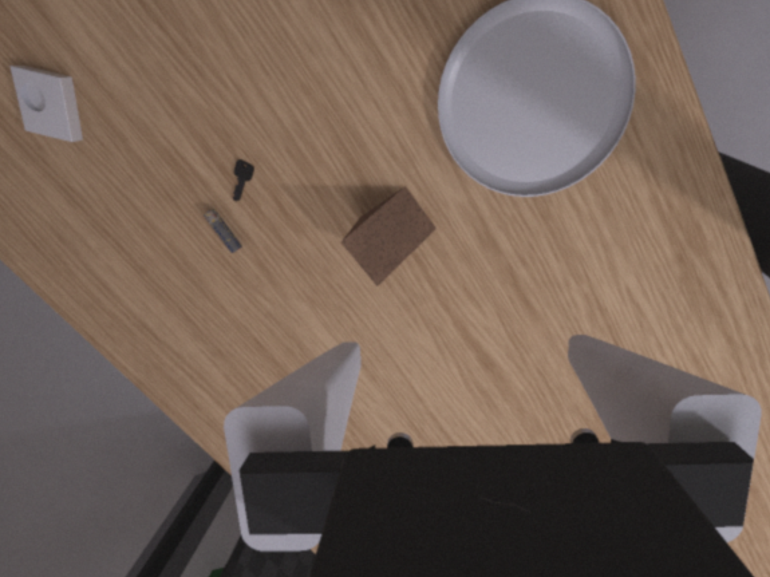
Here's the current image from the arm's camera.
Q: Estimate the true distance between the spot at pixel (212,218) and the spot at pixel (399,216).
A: roughly 20.7cm
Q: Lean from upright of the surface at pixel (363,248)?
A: roughly 43 degrees
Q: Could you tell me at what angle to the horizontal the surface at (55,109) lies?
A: roughly 0 degrees
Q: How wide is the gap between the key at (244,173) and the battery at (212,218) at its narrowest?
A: roughly 2.5cm
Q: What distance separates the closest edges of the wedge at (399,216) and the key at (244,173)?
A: roughly 11.9cm
